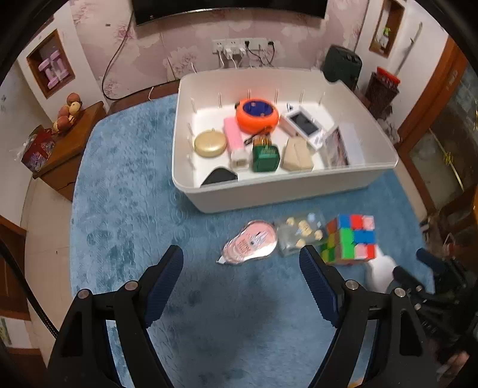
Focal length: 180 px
Q: Scanning upward from the bottom edge of the image, which of the orange reel or the pink tape dispenser do you hit last?
A: The orange reel.
Q: If we want the orange reel and the colour cube at (349, 240) less likely to touch, which way should the orange reel be nudged sideways in the picture, right or left?
A: Left.
Q: Seen from the camera, in which direction would pushing the pink tape dispenser sideways first bring it nearer to the colour cube at (349, 240): right or left?
A: Right.
Q: Lowering the maximum range of a depth filter until one of the orange reel or the colour cube at (349, 240) is dropped, which goes first?
A: The orange reel.
Q: Using screen coordinates where y increases downward, is the dy needed to move a cursor from the orange reel to the pink tape dispenser negative or positive?
A: Positive.
